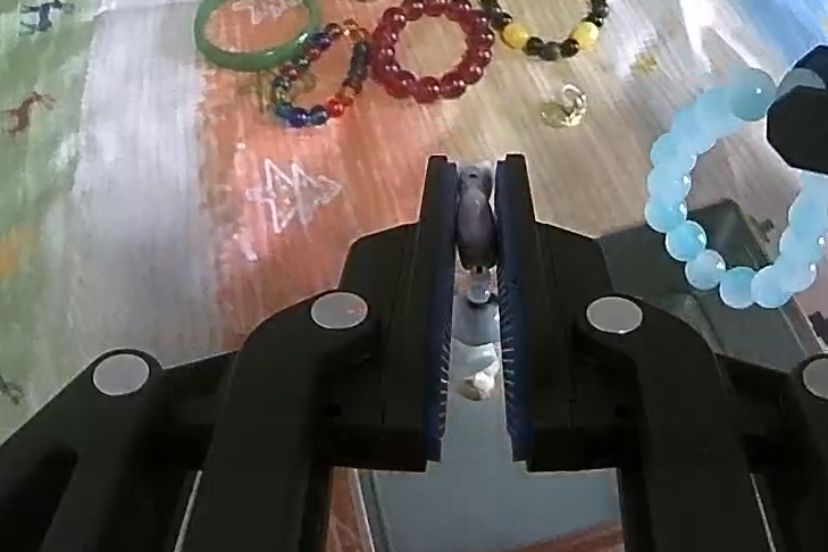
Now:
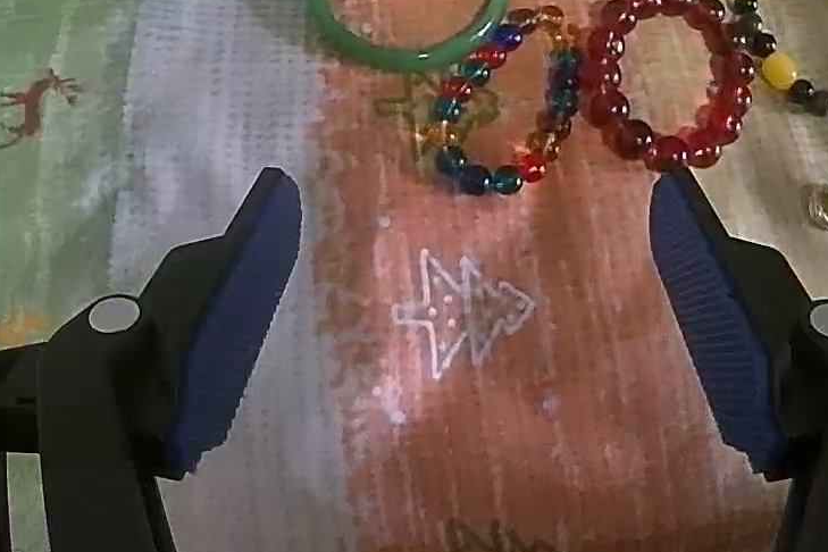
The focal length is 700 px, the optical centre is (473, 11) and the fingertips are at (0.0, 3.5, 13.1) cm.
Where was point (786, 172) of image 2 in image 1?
[524, 96]
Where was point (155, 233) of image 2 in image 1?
[102, 172]
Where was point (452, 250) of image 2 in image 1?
[286, 160]
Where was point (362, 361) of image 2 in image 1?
[227, 221]
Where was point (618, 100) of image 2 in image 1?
[393, 66]
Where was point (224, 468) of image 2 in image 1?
[138, 295]
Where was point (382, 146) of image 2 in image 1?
[241, 108]
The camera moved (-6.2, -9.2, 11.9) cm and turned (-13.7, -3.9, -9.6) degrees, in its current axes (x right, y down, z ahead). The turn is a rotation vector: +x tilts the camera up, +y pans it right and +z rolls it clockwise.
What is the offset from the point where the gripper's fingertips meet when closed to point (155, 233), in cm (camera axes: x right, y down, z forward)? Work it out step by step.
Same point in image 1: (102, 172)
Lens distortion: significant, but it mostly cancels in the depth
With the camera's turn undone = (102, 172) rotated by (13.7, 3.9, 9.6) degrees = (159, -57)
Shift in y = -57 - 233 = -290 px
Pixels from centre = -57 - 11 = -68 px
Depth = (focal length · move down - pixels from centre · move ahead) / shift = (700 · (-9.2) - (-68) · 11.9) / (-290) = (-6440 - (-809.2)) / (-290) = -5630.8 / (-290) = 19.4 cm
Right of the camera ≈ -9.9 cm
Down from the camera ≈ 6.9 cm
From the fingertips = (right, down, depth) - fingertips = (-9.9, 6.9, 19.4) - (0.0, 3.5, 13.1) = (-9.9, 3.4, 6.3) cm
If I closed now, would that point be between the fingertips? no
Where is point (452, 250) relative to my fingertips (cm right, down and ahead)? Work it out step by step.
Same point in image 1: (286, 160)
Lens distortion: small
With the camera's turn undone = (286, 160) rotated by (13.7, 3.9, 9.6) degrees = (331, -38)
Shift in y = -38 - 250 = -288 px
Pixels from centre = -38 - 11 = -49 px
Depth = (focal length · move down - pixels from centre · move ahead) / shift = (700 · (-9.2) - (-49) · 11.9) / (-288) = (-6440 - (-583.1)) / (-288) = -5856.9 / (-288) = 20.3 cm
Right of the camera ≈ -0.6 cm
Down from the camera ≈ 7.2 cm
From the fingertips = (right, down, depth) - fingertips = (-0.6, 7.2, 20.3) - (0.0, 3.5, 13.1) = (-0.6, 3.7, 7.2) cm
If I closed now, would that point be between the fingertips? no
